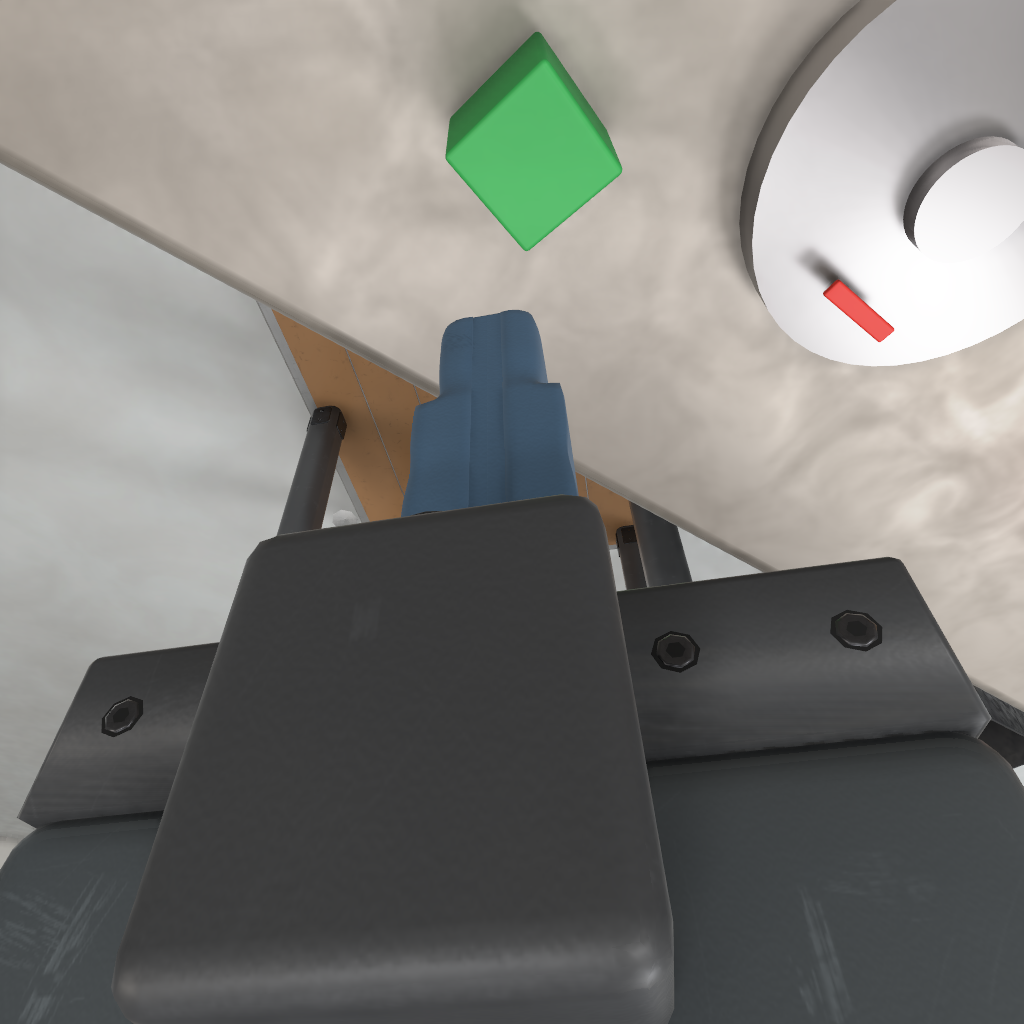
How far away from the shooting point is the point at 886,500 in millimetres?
420

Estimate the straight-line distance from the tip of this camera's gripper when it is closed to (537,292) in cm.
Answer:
17.5

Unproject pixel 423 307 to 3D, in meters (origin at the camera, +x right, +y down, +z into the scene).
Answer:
(-0.042, -0.096, 0.319)

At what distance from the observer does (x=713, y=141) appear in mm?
271

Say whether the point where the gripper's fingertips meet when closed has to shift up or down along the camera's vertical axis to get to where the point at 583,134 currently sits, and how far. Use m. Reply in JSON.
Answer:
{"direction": "up", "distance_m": 0.094}

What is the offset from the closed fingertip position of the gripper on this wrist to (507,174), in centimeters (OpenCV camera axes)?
(0.1, -8.5, 8.1)

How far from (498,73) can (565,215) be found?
0.186 ft

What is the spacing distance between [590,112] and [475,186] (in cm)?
5.1

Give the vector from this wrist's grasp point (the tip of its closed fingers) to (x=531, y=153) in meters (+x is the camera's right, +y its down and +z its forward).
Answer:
(0.010, -0.089, 0.076)

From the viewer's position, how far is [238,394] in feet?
4.352

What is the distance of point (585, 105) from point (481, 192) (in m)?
0.049

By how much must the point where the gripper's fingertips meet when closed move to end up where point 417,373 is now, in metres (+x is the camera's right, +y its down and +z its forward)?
(-0.045, -0.038, 0.190)

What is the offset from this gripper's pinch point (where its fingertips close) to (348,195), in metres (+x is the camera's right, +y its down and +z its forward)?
(-0.065, -0.099, 0.127)

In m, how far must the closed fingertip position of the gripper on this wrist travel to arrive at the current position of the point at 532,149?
0.118

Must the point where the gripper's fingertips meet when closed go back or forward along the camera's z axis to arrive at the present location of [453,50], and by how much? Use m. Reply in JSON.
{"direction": "forward", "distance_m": 0.092}

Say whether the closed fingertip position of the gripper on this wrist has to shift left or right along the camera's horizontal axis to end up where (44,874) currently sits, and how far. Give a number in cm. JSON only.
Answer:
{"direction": "left", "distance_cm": 4.1}

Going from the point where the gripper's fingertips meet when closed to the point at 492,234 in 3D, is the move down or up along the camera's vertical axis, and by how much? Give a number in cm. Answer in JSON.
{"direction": "up", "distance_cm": 8.8}

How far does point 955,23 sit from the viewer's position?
0.748 feet

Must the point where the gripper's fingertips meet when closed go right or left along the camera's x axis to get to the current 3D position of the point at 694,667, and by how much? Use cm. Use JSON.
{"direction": "right", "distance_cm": 2.1}

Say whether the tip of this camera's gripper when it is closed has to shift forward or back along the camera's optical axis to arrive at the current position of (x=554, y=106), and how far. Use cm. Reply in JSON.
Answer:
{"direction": "forward", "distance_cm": 6.6}
